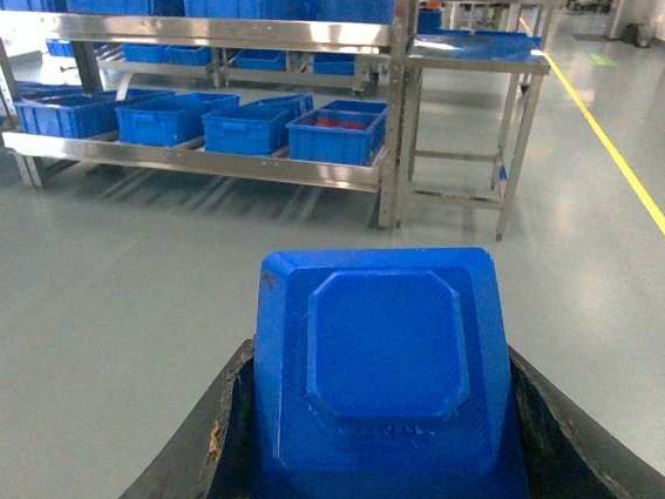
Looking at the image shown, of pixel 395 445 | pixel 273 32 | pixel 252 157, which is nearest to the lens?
pixel 395 445

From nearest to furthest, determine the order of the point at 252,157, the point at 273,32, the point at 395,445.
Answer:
the point at 395,445 → the point at 273,32 → the point at 252,157

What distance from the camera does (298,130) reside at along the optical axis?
6.469 ft

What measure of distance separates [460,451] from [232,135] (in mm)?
2151

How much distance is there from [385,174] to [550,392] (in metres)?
2.075

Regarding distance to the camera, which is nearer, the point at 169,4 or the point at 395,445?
the point at 395,445

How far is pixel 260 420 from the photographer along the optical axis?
0.305ft

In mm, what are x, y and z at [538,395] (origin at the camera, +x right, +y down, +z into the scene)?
(30, 21, 68)

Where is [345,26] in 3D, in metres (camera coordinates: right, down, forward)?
(0.045, -0.797, 1.696)

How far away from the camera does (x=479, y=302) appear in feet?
0.262

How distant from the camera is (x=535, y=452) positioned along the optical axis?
68 mm

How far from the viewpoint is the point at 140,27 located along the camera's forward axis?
1847mm

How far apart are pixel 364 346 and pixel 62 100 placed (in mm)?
2739

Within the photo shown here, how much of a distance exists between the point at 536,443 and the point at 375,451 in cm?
2.3

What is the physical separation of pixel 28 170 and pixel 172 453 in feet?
9.778

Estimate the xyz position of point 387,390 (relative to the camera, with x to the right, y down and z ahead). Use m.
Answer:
(0.008, 0.021, 0.071)

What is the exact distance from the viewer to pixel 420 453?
0.231 feet

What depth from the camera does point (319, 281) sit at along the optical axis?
80 millimetres

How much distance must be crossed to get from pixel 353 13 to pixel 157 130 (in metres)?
1.038

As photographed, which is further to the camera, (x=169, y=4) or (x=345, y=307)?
(x=169, y=4)

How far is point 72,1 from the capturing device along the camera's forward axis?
1.840 metres

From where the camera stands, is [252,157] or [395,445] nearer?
[395,445]

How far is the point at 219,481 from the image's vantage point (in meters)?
0.062
